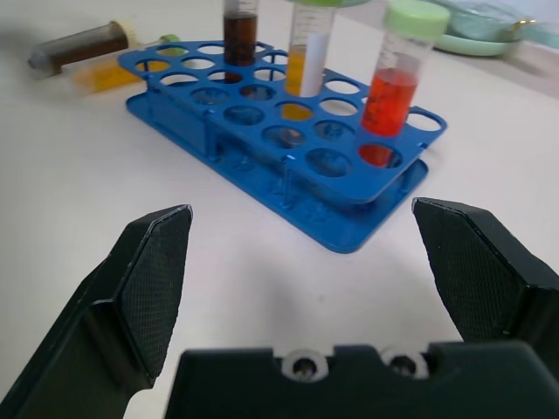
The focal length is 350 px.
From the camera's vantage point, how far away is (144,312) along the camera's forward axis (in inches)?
2.67

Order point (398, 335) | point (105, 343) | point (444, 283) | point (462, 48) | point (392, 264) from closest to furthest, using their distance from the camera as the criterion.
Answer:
point (105, 343) → point (444, 283) → point (398, 335) → point (392, 264) → point (462, 48)

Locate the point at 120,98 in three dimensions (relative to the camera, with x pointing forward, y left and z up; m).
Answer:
(0.312, 0.148, 0.102)

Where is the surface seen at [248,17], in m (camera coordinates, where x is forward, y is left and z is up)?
(0.262, 0.025, 0.147)

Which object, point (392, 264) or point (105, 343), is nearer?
point (105, 343)

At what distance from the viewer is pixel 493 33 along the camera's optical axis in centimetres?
46.4

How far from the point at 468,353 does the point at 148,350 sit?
57mm

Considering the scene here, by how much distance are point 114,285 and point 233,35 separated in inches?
10.18

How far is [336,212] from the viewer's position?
9.02 inches

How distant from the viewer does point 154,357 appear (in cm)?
7.1

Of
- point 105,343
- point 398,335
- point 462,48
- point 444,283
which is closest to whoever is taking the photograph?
point 105,343

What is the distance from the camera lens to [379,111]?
221mm

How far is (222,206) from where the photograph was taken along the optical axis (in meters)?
0.228

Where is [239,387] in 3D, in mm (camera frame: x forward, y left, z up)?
(47, 6, -25)

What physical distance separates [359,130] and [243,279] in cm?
12.5

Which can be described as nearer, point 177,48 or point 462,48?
point 177,48

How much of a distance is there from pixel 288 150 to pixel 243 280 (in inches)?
3.13

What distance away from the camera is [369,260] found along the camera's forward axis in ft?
0.679

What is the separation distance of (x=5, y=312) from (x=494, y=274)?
20.5cm

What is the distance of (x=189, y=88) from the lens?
0.811 ft

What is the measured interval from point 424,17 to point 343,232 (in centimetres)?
12.6

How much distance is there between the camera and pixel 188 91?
24.4cm

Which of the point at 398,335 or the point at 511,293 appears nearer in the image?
the point at 511,293
